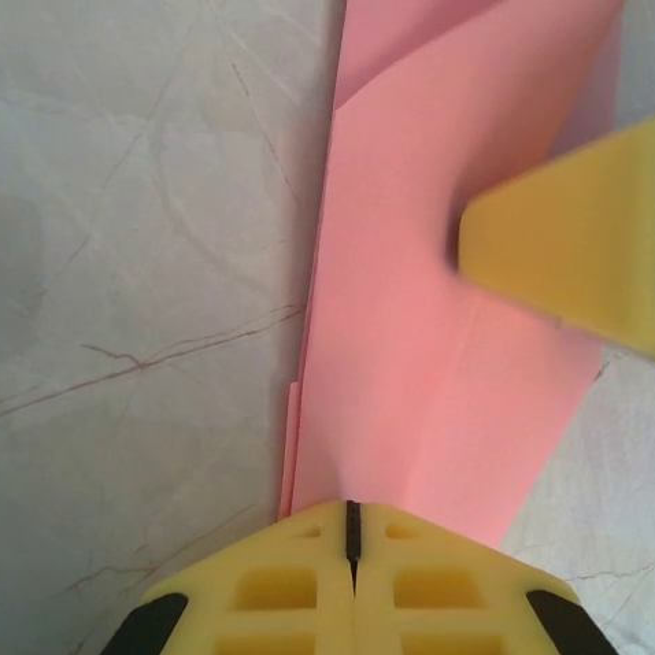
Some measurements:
Input: What lateral and vertical jog brings the TCP onto the line toward the pink sheet at column 435, row 398? Use a full sentence.
Output: The gripper is lined up with the pink sheet at column 435, row 398 once it moves 16 millimeters to the right and 13 millimeters up.
Input: What's the depth to the pink sheet at column 435, row 398? Use a full sentence.
Output: The pink sheet at column 435, row 398 lies at roughly 108 millimeters from the camera.
